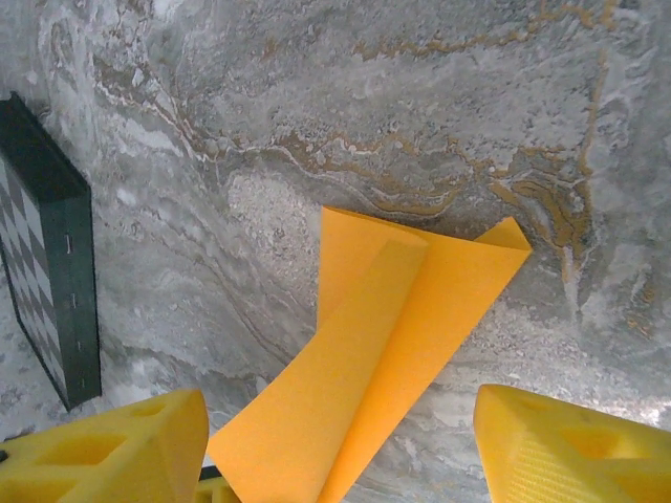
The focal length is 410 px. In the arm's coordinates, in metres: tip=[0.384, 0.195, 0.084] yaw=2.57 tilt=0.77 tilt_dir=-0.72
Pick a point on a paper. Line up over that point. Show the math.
Paper: at (406, 292)
Going straight down, the gripper lands at: (458, 319)
Offset right in the image ≈ -0.016 m
Offset up in the image ≈ 0.006 m
Image right, in the arm's axes = (cos(yaw), sin(yaw)) = (cos(2.57), sin(2.57)) = (-0.841, 0.541)
Image up, in the arm's axes = (-sin(yaw), cos(yaw)) = (-0.541, -0.841)
Move = offset right × image right + offset up × image up = -0.016 × (-0.841, 0.541) + 0.006 × (-0.541, -0.841) = (0.010, -0.014) m
Goal = tip + move = (0.384, 0.195) + (0.010, -0.014) = (0.394, 0.181) m
Distance to move = √(0.010² + (-0.014)²) = 0.017 m
Already lined up (within 0.02 m)? 0.017 < 0.02, so yes
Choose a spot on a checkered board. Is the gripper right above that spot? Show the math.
Checkered board: at (45, 196)
Going straight down, the gripper lands at: (458, 319)
Offset right in the image ≈ -0.348 m
Offset up in the image ≈ 0.002 m
Image right, in the arm's axes = (cos(yaw), sin(yaw)) = (cos(2.57), sin(2.57)) = (-0.841, 0.541)
Image up, in the arm's axes = (-sin(yaw), cos(yaw)) = (-0.541, -0.841)
Move = offset right × image right + offset up × image up = -0.348 × (-0.841, 0.541) + 0.002 × (-0.541, -0.841) = (0.292, -0.190) m
Goal = tip + move = (0.384, 0.195) + (0.292, -0.190) = (0.676, 0.005) m
Distance to move = √(0.292² + (-0.190)²) = 0.348 m
Lined up (within 0.02 m)? 0.348 ≥ 0.02, so no
